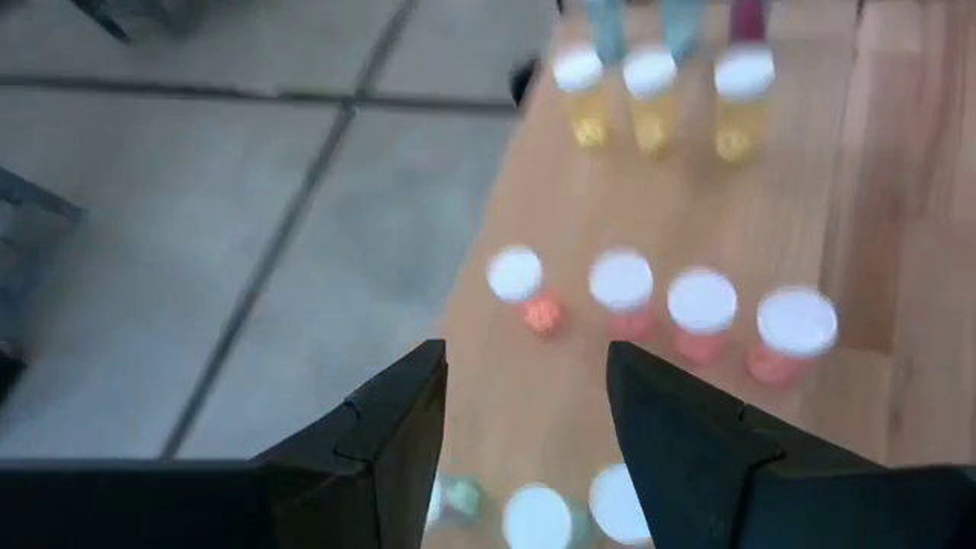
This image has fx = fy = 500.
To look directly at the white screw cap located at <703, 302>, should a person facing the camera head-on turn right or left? Left.
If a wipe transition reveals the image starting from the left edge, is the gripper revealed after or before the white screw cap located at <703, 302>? Before.
